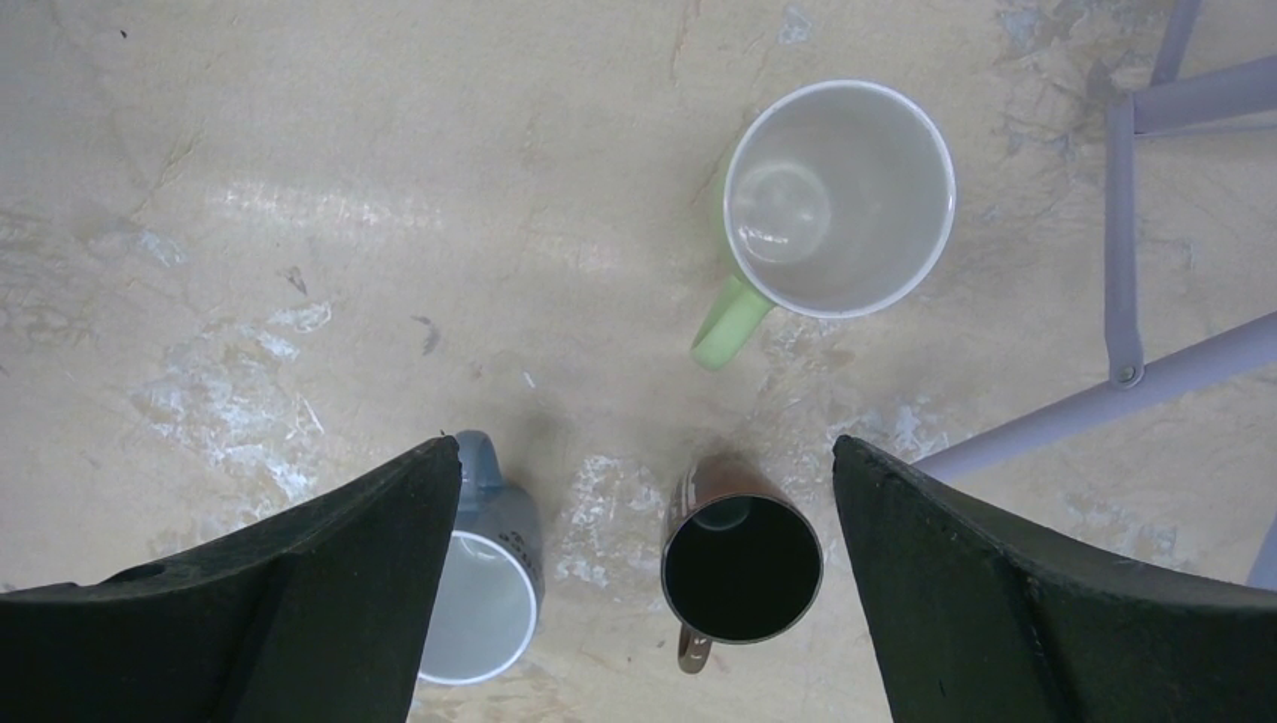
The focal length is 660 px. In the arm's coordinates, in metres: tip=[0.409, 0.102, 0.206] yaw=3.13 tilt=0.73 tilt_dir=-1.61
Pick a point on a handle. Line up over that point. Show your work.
Handle: at (738, 309)
Spot straight below the gripper: (634, 390)
Gap right in the image ≈ 0.038 m
Gap up in the image ≈ 0.040 m
Image right, in the arm's axes = (cos(yaw), sin(yaw)) = (cos(3.13), sin(3.13)) = (-1.000, 0.012)
Image up, in the arm's axes = (-sin(yaw), cos(yaw)) = (-0.012, -1.000)
Move = gap right × image right + gap up × image up = 0.038 × (-1.000, 0.012) + 0.040 × (-0.012, -1.000) = (-0.038, -0.040) m
Target = tip + move = (0.409, 0.102) + (-0.038, -0.040) = (0.371, 0.062) m
Distance to move = √((-0.038)² + (-0.040)²) = 0.055 m
Lined up before the move (within 0.02 m)? 0.055 ≥ 0.02, so no
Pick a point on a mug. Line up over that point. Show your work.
Mug: at (836, 184)
Spot straight below the gripper: (634, 390)
Gap right in the image ≈ 0.096 m
Gap up in the image ≈ 0.101 m
Image right, in the arm's axes = (cos(yaw), sin(yaw)) = (cos(3.13), sin(3.13)) = (-1.000, 0.012)
Image up, in the arm's axes = (-sin(yaw), cos(yaw)) = (-0.012, -1.000)
Move = gap right × image right + gap up × image up = 0.096 × (-1.000, 0.012) + 0.101 × (-0.012, -1.000) = (-0.097, -0.100) m
Target = tip + move = (0.409, 0.102) + (-0.097, -0.100) = (0.312, 0.002) m
Distance to move = √((-0.097)² + (-0.100)²) = 0.139 m
Lined up before the move (within 0.02 m)? 0.139 ≥ 0.02, so no
